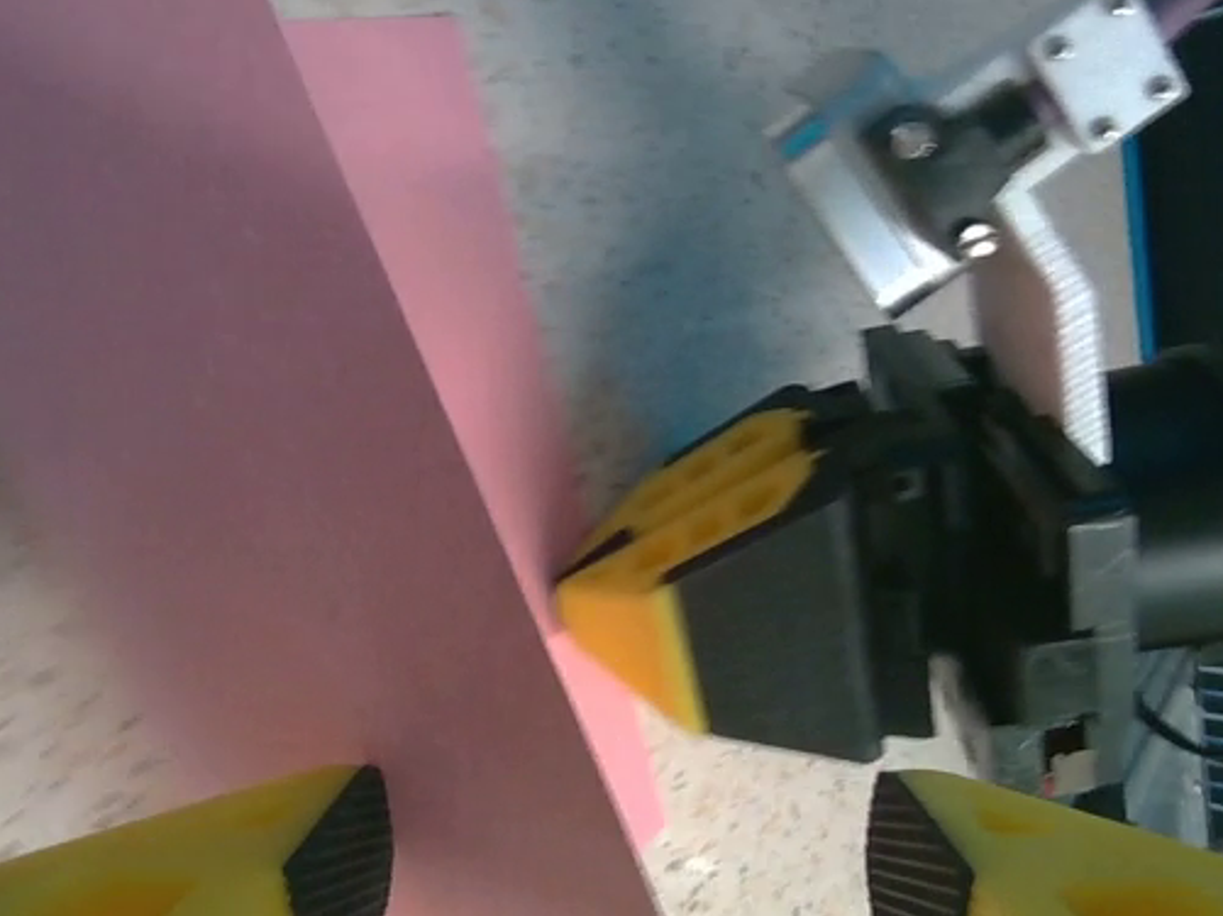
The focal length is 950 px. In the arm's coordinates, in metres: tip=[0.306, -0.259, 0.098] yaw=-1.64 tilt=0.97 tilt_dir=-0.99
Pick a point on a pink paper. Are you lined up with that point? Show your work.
Pink paper: pixel (389, 86)
Where the gripper would land if lowered straight down: (214, 698)
Gap right in the image ≈ 0.030 m
Gap up in the image ≈ 0.109 m
Image right, in the arm's axes = (cos(yaw), sin(yaw)) = (cos(-1.64), sin(-1.64)) = (-0.069, -0.998)
Image up, in the arm's axes = (-sin(yaw), cos(yaw)) = (0.998, -0.069)
Move = gap right × image right + gap up × image up = 0.030 × (-0.069, -0.998) + 0.109 × (0.998, -0.069) = (0.107, -0.037) m
New position = tip + move = (0.306, -0.259) + (0.107, -0.037) = (0.413, -0.296) m
Length of the move = √(0.107² + (-0.037)²) = 0.113 m
Lined up (within 0.02 m)? 0.113 ≥ 0.02, so no
